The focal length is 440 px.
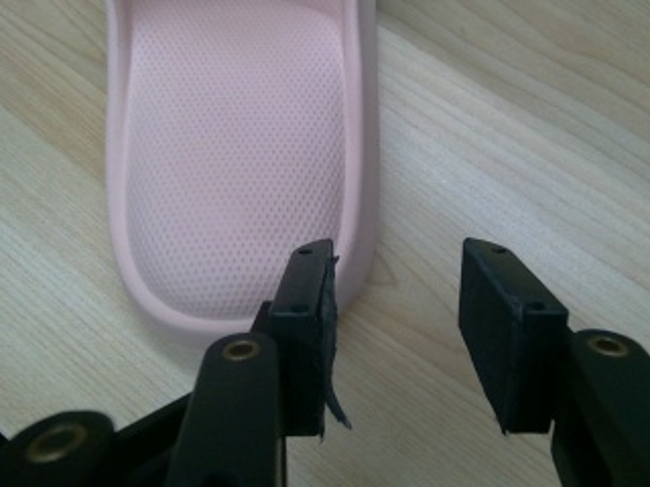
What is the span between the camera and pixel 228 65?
0.14 meters

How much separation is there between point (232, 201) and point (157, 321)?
4.2cm

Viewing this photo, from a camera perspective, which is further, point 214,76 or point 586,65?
point 586,65

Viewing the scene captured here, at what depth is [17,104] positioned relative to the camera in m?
0.18

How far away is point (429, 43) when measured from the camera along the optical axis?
0.583 ft

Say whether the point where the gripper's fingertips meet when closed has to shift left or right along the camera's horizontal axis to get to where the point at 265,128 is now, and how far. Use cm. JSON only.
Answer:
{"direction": "left", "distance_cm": 3.7}

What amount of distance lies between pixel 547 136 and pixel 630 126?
3.5 centimetres

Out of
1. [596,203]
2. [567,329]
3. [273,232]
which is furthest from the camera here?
[596,203]

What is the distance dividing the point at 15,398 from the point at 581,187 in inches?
8.46

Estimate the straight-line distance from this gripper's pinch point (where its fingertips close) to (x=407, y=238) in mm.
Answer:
52

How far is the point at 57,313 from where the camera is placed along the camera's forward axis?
0.16m

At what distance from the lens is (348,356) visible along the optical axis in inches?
6.01

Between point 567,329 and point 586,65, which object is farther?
point 586,65

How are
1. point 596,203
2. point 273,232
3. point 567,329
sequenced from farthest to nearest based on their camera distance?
point 596,203 → point 273,232 → point 567,329

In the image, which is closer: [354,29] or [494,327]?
[494,327]

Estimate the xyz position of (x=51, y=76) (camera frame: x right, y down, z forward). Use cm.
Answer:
(-10.7, -6.6, 18.3)

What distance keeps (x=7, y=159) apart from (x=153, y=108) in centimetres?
7.3

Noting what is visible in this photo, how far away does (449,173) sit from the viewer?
6.50 inches

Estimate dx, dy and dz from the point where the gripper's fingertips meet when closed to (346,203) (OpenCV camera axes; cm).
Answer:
(-1.2, -1.9, 2.6)

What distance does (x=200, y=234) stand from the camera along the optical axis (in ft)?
0.43

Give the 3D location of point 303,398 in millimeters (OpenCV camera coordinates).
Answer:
(-3, 26, 75)

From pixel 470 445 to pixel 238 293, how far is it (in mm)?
92

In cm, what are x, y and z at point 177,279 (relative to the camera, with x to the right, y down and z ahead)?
(-4.2, 1.0, 13.1)

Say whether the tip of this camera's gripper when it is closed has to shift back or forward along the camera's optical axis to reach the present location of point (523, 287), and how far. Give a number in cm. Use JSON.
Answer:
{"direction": "back", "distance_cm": 3.5}

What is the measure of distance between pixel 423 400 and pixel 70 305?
5.03 inches

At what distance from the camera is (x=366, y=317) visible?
15.5 centimetres

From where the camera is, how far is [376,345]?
6.02 inches
